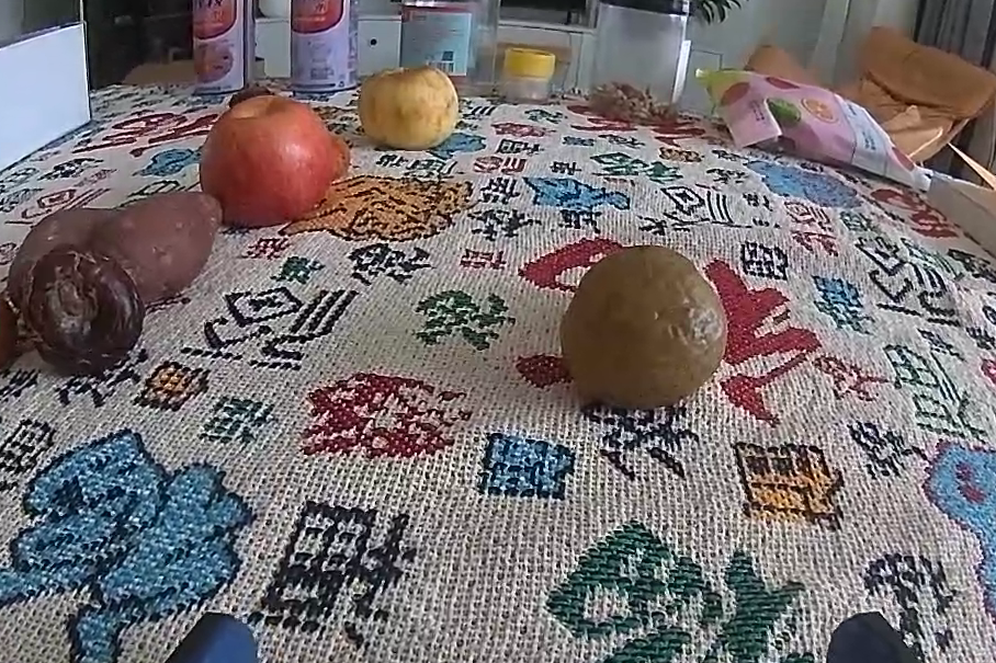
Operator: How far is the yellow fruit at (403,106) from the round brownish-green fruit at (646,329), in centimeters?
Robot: about 28.0 cm
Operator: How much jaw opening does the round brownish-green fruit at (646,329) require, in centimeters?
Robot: about 4.8 cm
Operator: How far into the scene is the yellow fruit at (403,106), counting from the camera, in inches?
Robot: about 14.8 in
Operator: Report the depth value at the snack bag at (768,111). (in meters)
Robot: about 0.482 m
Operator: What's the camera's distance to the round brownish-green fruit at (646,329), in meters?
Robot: about 0.183 m
